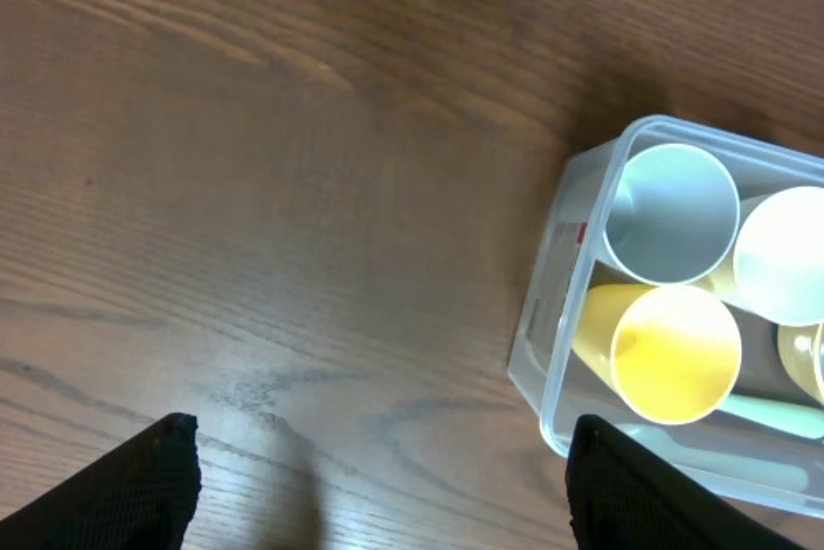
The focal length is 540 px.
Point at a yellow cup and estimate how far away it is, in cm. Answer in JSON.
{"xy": [656, 342], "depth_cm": 32.1}
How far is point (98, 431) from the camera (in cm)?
35.9
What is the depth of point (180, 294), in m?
0.356
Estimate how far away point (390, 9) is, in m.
0.351
